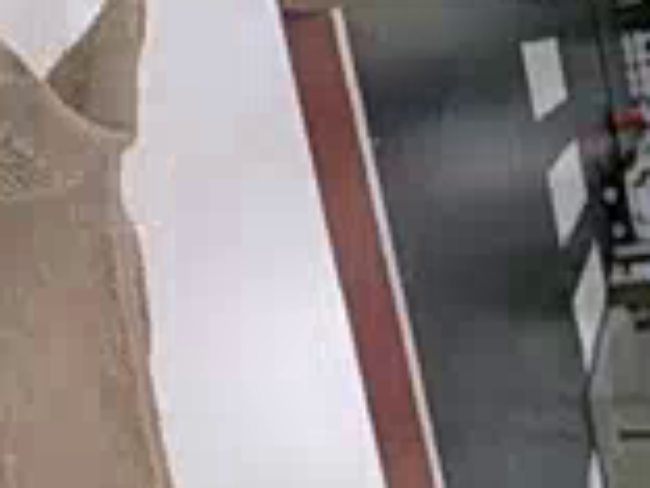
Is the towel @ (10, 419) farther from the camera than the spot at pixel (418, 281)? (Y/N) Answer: N
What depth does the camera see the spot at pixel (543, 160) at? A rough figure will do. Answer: That's 6.7 meters.
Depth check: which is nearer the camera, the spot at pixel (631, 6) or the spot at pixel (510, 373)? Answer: The spot at pixel (510, 373) sits closer.
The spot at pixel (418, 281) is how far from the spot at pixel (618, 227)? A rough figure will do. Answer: 6.8 meters or so.
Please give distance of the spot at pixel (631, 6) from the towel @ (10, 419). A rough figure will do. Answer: Straight line: 12.9 meters.
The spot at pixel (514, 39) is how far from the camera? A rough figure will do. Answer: 6.4 meters, roughly.
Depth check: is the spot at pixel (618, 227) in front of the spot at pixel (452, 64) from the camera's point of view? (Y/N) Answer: N
